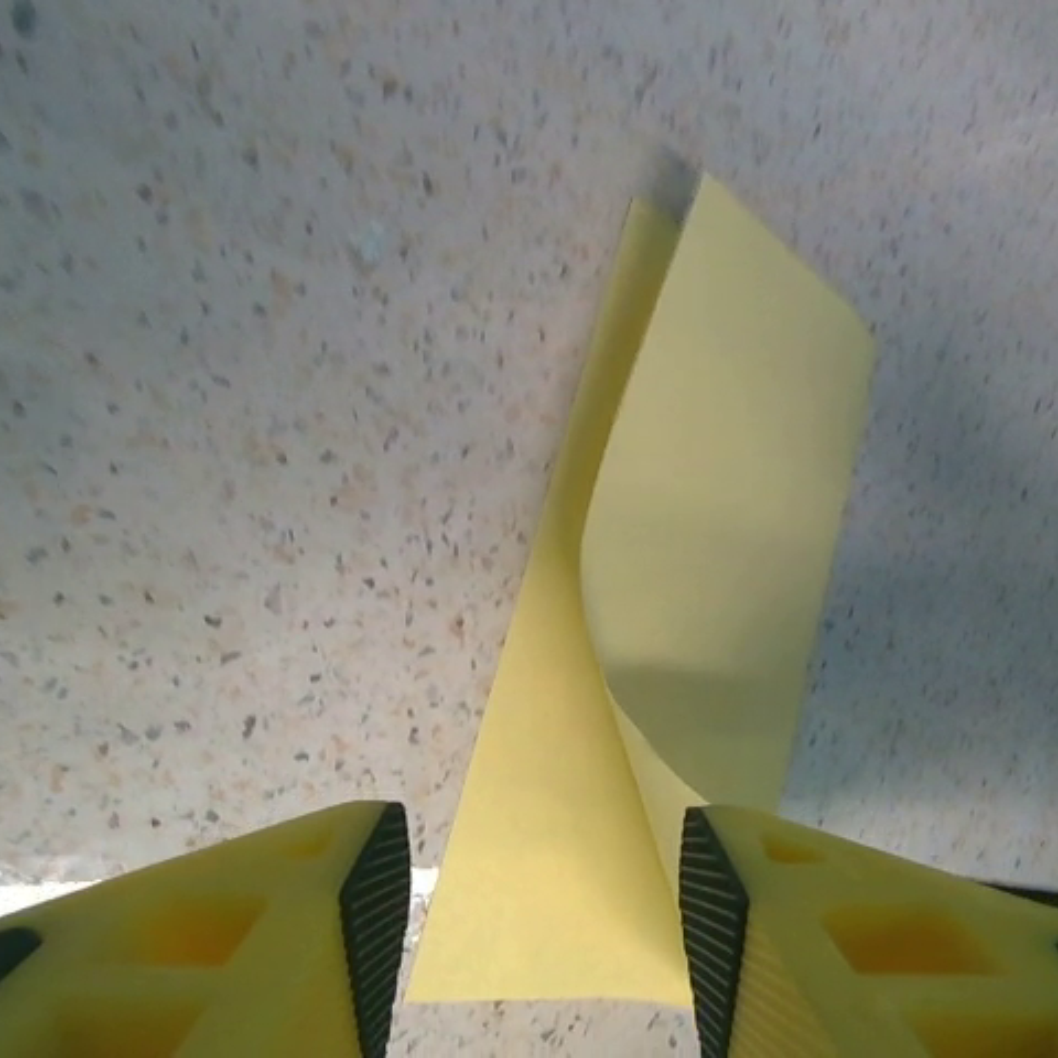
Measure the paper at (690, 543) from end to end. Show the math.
True size ≈ 20.2 cm
Endpoints: (562, 997), (777, 240)
Size in pixels = sqrt((777 - 562)^2 + (997 - 240)^2) = 787 px
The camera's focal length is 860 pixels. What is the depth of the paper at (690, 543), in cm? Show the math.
Distance from the camera = focal length * true size / size in pixels = 860 * 20.2 / 787 = 22.1 cm
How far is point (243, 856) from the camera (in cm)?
7.5
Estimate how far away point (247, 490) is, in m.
0.160
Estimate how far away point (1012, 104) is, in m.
0.281
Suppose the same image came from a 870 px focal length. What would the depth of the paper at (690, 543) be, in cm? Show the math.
Distance from the camera = focal length * true size / size in pixels = 870 * 20.2 / 787 = 22.3 cm
